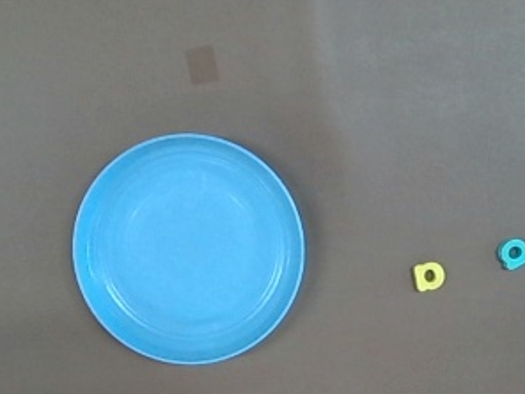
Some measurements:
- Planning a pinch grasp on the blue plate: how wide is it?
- roughly 0.198 m
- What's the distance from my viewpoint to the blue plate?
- roughly 0.606 m
